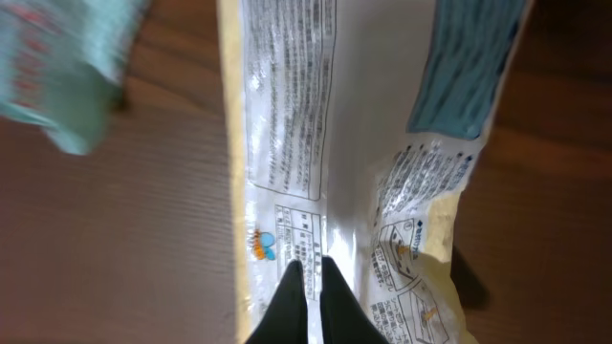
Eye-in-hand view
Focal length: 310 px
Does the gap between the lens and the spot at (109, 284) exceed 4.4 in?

yes

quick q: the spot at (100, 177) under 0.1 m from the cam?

no

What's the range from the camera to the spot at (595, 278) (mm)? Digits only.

167

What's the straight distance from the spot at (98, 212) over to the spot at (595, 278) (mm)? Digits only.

285

